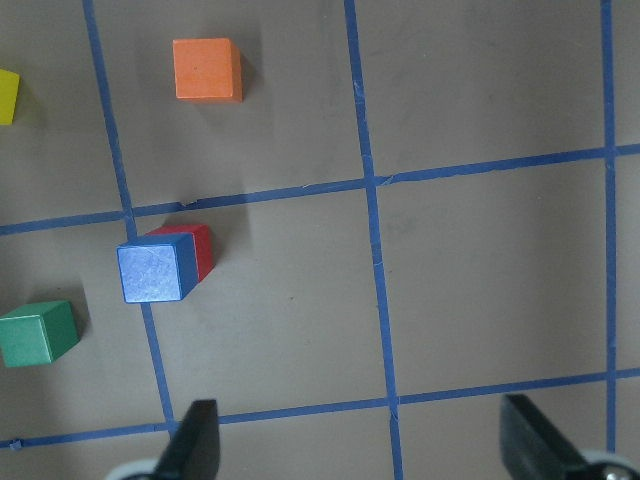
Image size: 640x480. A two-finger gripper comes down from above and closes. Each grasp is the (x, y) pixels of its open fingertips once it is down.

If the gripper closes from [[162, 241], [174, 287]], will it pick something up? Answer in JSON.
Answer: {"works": false, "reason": "too_narrow"}

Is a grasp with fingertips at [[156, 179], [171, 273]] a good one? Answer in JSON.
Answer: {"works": false, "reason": "finger_hits_object"}

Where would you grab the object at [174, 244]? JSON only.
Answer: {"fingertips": [[162, 215], [167, 311]]}

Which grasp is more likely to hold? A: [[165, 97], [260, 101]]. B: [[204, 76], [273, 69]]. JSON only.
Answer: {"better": "A", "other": "finger_hits_object"}

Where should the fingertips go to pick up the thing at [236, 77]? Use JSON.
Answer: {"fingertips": [[172, 75], [250, 74]]}

